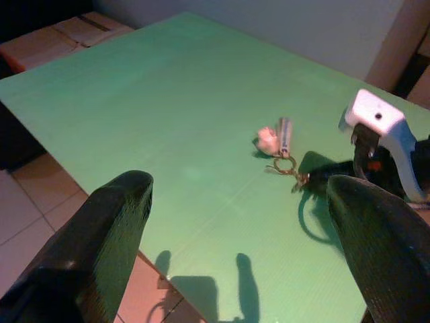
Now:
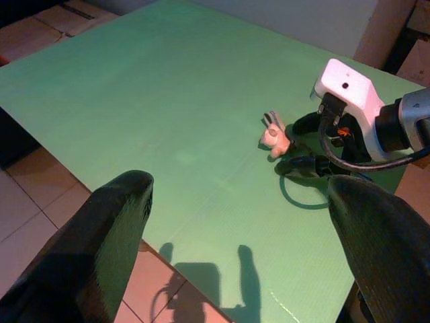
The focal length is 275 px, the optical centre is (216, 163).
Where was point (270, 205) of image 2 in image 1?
[275, 226]
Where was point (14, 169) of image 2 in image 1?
[19, 173]
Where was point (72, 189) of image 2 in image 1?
[74, 196]
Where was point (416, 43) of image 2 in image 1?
[427, 68]
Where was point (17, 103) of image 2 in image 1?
[28, 109]
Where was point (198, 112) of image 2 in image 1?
[206, 126]
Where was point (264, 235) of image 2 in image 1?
[268, 258]
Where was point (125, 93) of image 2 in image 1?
[135, 104]
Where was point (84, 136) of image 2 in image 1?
[91, 146]
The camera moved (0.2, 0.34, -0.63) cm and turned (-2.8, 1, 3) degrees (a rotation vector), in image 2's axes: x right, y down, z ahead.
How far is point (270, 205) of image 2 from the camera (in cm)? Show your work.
In image 1: (275, 226)
Lens distortion: small
Without the rotation = (275, 226) rotated by (2.8, -1, -3) degrees = (272, 209)
Disparity in y = 209 - 205 = 4 px, too small to triangulate
Depth by eye ~ 31.0 cm
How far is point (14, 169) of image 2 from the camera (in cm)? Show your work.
In image 1: (19, 173)
Lens distortion: small
Without the rotation = (19, 173) rotated by (2.8, -1, -3) degrees = (12, 170)
Disparity in x = 12 - 14 = -2 px, too small to triangulate
Depth by eye ~ 93.6 cm
